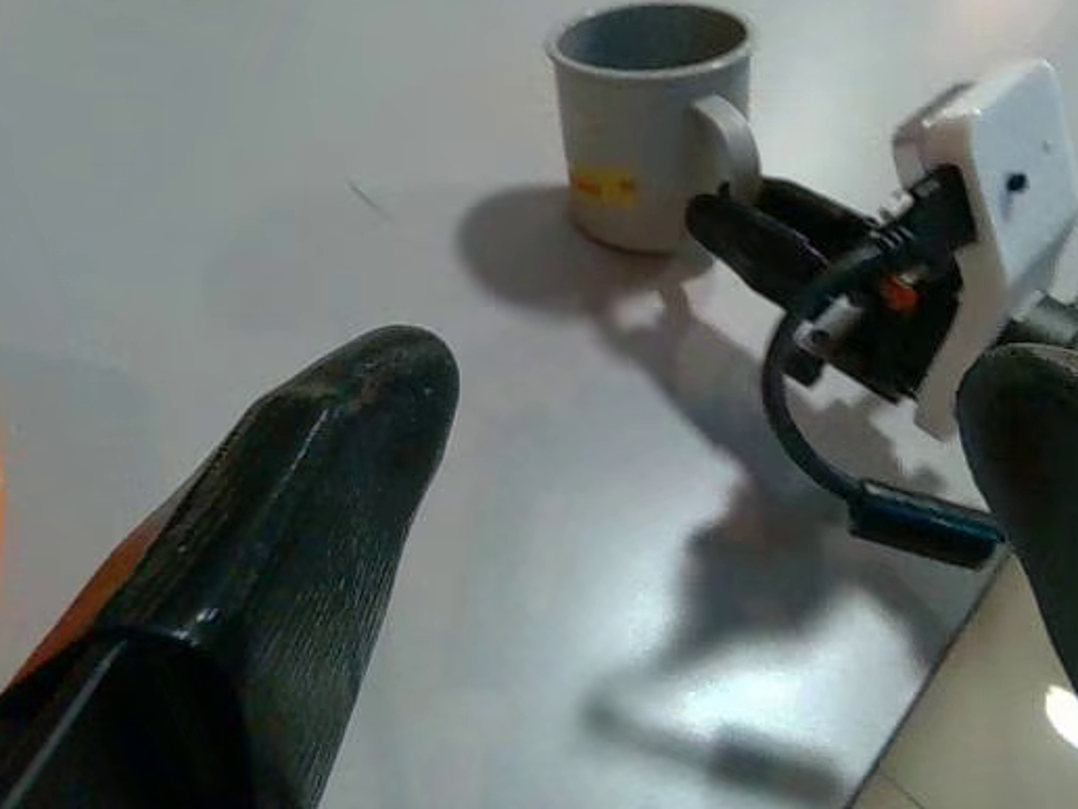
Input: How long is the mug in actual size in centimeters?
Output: 10.3
